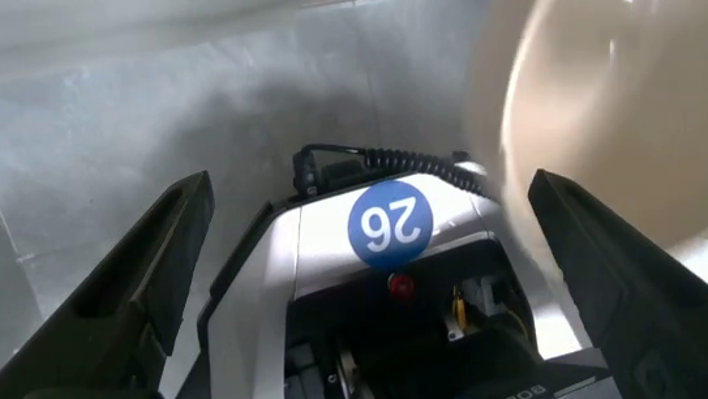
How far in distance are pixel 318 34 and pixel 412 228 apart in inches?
14.19

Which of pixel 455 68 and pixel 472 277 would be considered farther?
pixel 455 68

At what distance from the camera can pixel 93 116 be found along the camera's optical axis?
58.1 centimetres

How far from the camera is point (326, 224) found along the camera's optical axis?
0.440 metres

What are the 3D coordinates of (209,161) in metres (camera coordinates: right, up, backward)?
(-0.220, 0.057, -0.635)

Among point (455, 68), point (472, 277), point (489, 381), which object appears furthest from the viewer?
point (455, 68)

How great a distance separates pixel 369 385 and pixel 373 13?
0.546 m

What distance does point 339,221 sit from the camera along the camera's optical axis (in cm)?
44.3

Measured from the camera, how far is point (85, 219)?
599 millimetres

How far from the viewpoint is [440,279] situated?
19.48 inches

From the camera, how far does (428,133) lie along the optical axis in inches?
28.81

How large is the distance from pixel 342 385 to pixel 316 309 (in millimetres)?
129

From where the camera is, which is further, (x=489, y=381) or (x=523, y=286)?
(x=523, y=286)

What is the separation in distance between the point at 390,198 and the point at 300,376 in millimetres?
238

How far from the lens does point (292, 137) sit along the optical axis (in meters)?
0.666

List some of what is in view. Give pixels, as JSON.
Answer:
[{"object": "bowl", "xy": [633, 97]}]

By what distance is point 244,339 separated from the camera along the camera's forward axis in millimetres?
448

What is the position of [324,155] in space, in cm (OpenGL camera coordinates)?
(-3.4, 4.8, -47.0)
